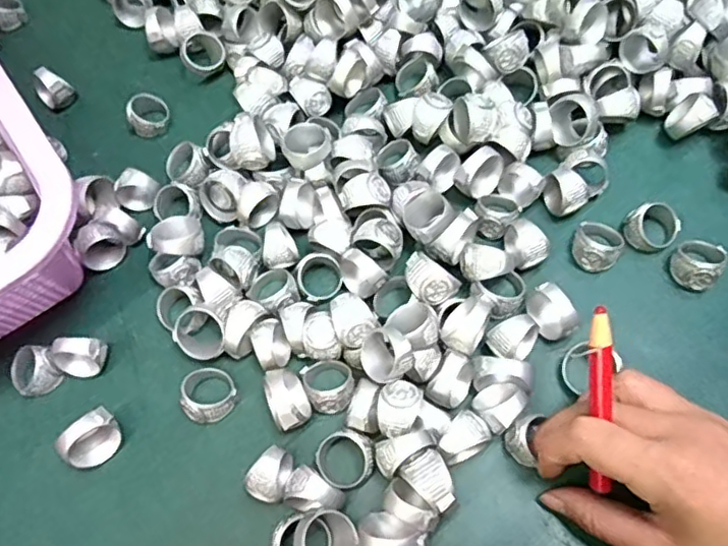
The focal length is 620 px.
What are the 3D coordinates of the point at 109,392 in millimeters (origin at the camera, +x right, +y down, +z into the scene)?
(-129, 61, 316)

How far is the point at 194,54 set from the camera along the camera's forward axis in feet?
1.332

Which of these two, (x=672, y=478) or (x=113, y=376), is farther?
(x=113, y=376)

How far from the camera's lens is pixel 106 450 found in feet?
0.969

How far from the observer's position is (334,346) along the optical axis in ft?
0.966

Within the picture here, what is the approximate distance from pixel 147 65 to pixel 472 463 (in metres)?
0.317

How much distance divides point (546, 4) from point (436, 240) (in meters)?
0.157

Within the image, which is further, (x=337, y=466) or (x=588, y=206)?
(x=588, y=206)

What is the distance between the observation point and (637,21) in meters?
0.346

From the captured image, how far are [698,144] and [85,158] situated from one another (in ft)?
1.178

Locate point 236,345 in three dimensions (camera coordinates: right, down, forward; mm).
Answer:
(-62, 35, 303)

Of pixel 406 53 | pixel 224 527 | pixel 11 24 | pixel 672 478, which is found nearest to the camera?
pixel 672 478

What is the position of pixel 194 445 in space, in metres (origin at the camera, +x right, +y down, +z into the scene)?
(-0.082, 0.084, 0.301)

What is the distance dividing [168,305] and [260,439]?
0.087m

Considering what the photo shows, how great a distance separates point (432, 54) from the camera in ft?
1.222

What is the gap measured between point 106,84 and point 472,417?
31.2cm

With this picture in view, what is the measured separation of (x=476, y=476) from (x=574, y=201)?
5.84 inches

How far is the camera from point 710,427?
227mm

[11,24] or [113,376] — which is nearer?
[113,376]

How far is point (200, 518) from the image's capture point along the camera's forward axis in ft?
0.937

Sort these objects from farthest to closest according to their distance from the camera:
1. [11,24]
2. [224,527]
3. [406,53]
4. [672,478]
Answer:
1. [11,24]
2. [406,53]
3. [224,527]
4. [672,478]

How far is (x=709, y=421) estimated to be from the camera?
9.08 inches

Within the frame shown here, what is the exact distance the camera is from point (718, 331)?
0.300 metres
